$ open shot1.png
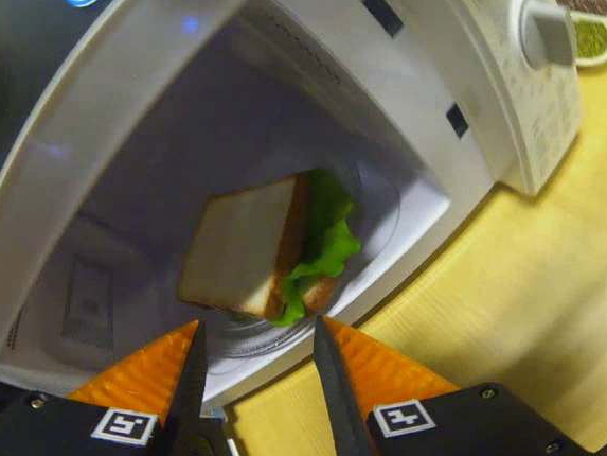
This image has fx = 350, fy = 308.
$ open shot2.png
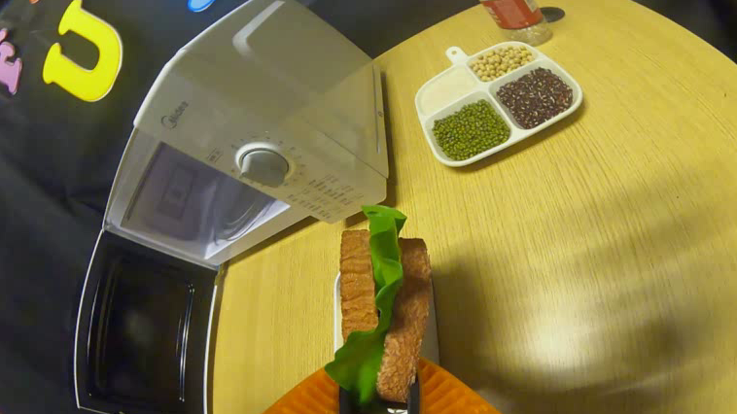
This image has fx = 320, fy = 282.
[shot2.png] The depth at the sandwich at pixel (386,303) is 116 millimeters.
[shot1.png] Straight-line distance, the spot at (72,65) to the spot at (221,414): 335 millimeters.
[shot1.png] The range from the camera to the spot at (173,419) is 75 millimeters.
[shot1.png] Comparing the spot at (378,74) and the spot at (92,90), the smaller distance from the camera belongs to the spot at (92,90).
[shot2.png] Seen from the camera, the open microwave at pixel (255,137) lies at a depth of 217 millimeters.
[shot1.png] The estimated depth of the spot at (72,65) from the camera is 66 millimeters.
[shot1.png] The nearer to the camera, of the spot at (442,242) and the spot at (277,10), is the spot at (277,10).
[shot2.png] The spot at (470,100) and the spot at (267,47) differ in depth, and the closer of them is the spot at (267,47).
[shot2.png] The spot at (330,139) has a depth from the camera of 252 millimeters.
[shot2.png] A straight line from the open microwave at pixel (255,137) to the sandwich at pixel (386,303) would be 170 millimeters long.
